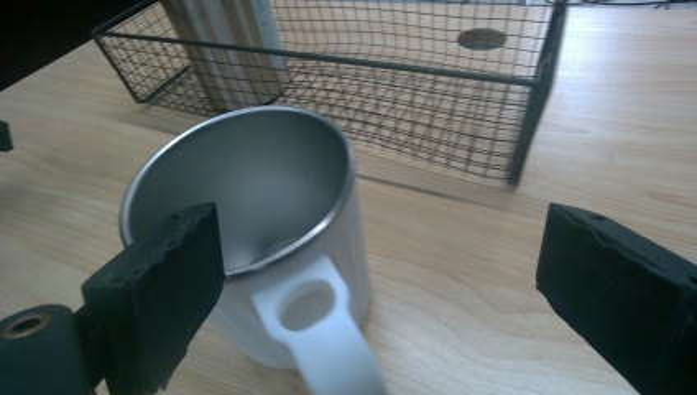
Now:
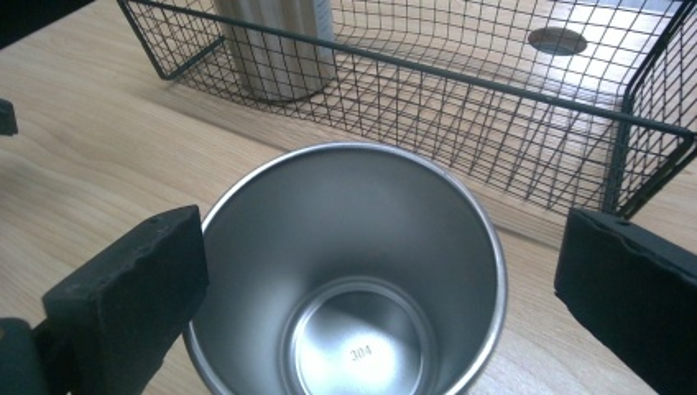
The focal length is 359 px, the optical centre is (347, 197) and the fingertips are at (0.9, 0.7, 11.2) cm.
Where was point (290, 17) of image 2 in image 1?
[239, 35]
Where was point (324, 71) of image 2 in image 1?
[279, 78]
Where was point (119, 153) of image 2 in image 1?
[100, 167]
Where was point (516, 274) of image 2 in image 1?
[436, 224]
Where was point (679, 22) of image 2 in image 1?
[563, 12]
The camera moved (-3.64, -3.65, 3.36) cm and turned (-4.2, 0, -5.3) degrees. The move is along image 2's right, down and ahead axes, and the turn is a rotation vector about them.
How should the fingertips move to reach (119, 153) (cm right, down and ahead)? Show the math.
Match in image 1: (100, 167)
Lens distortion: small
With the camera's turn undone = (100, 167) rotated by (4.2, 0, 5.3) degrees = (102, 117)
Disparity in y = 117 − 153 = -36 px
Pixels from centre = 117 − 197 = -80 px
Depth = (focal length × move down − pixels from centre × move ahead) / disparity = (359 × (-3.65) − (-80) × 3.36) / (-36) = (-1310.35 − (-268.8)) / (-36) = -1041.55 / (-36) = 28.9 cm
Right of the camera ≈ -18.6 cm
Down from the camera ≈ -3.5 cm
Offset = (right, down, depth) − fingertips = (-18.6, -3.5, 28.9) − (0.9, 0.7, 11.2) = (-19.5, -4.2, 17.7) cm
Would the fingertips close on that exact spot? no
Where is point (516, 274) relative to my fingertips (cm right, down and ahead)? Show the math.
Match in image 1: (436, 224)
Lens distortion: small
With the camera's turn undone = (436, 224) rotated by (4.2, 0, 5.3) degrees = (434, 206)
Disparity in x = 434 − 516 = -82 px
Pixels from centre = 434 − 347 = 87 px
Depth = (focal length × move right − pixels from centre × move ahead) / disparity = (359 × (-3.64) − 87 × 3.36) / (-82) = (-1306.76 − 292.32) / (-82) = -1599.08 / (-82) = 19.5 cm
Right of the camera = (x − centre x) × depth / focal length = (516 − 347) × 19.5 / 359 = 9.2 cm
Down from the camera = (y − centre y) × depth / focal length = (274 − 197) × 19.5 / 359 = 4.2 cm
Offset = (right, down, depth) − fingertips = (9.2, 4.2, 19.5) − (0.9, 0.7, 11.2) = (8.3, 3.5, 8.3) cm
Would the fingertips close on that exact spot? no
